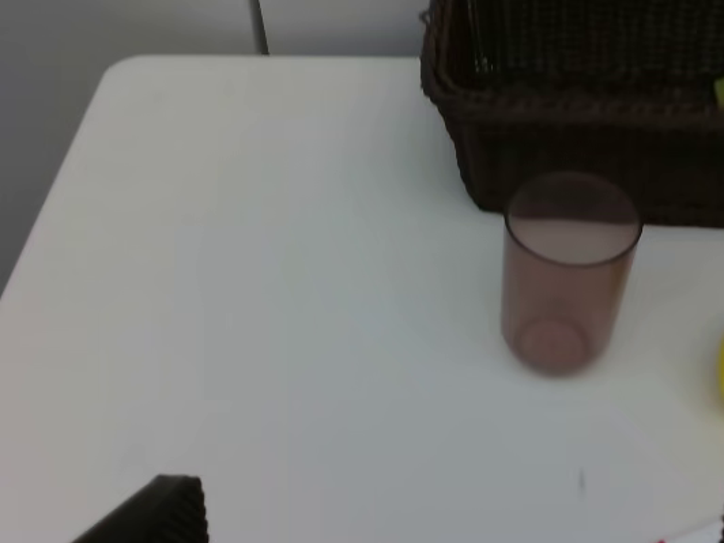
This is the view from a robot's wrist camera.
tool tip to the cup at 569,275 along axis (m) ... 0.263
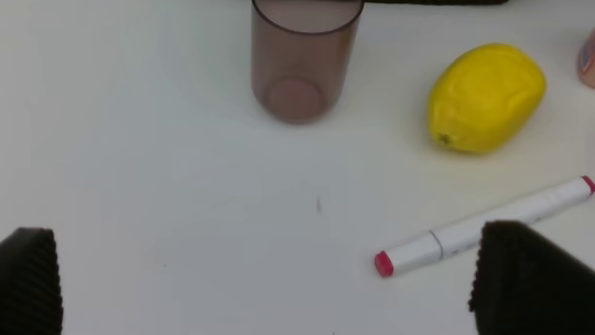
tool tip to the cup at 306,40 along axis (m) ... 0.257
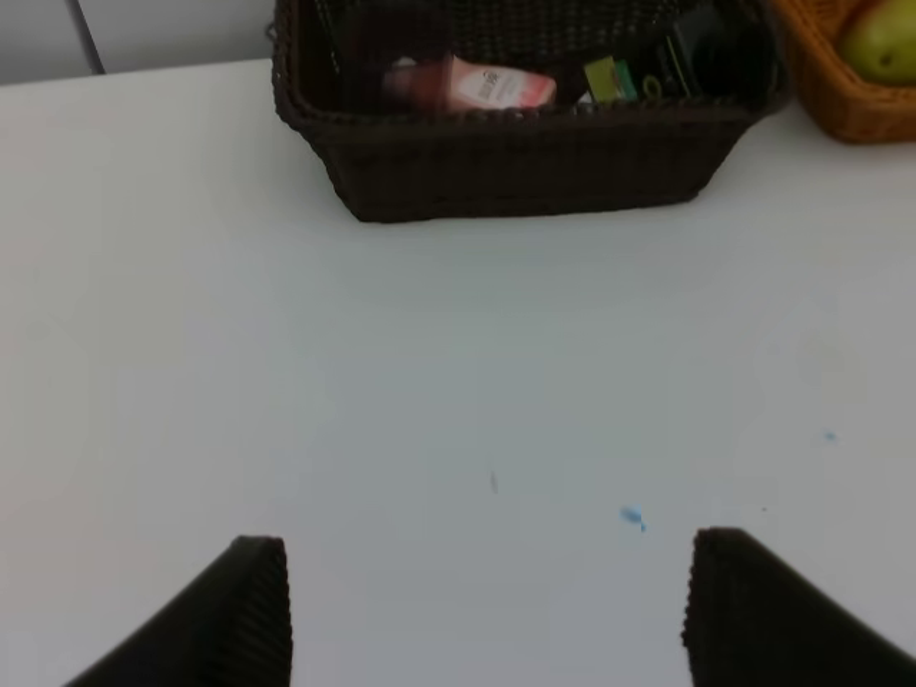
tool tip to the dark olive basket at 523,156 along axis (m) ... 0.404
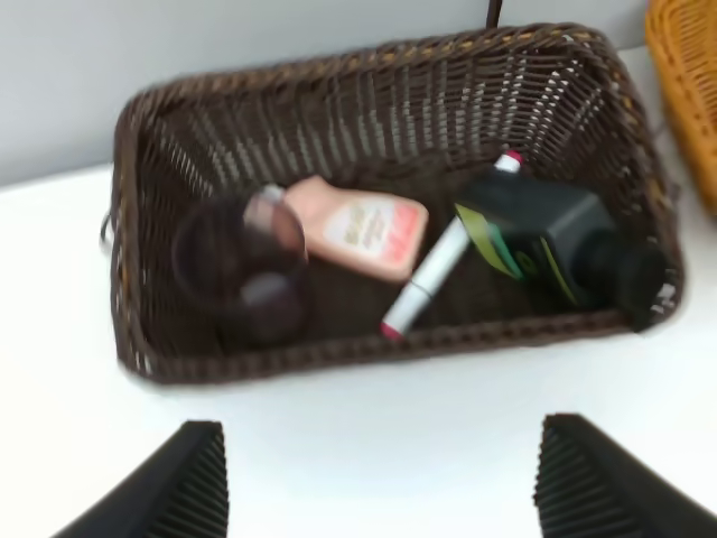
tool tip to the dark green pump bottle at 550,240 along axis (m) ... 0.217
